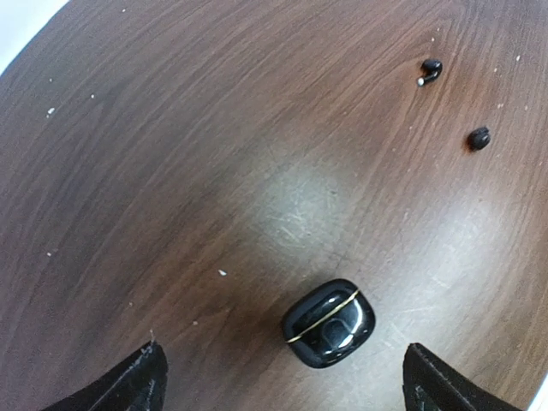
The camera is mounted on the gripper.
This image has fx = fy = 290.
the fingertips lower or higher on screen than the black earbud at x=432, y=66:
lower
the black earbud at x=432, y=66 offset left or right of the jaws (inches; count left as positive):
-5.0
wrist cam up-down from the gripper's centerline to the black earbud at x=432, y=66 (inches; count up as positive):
4.7
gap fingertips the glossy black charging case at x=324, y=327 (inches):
2.5
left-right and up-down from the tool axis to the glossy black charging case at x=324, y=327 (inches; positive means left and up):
-0.9, -1.3
